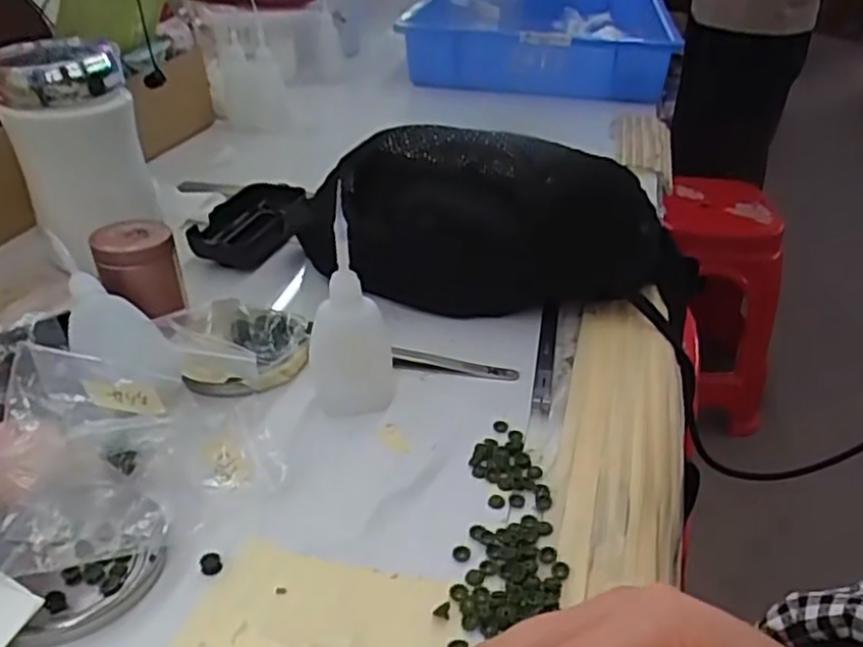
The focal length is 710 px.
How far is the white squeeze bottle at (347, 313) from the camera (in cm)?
38.4
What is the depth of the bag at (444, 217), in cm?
50.7
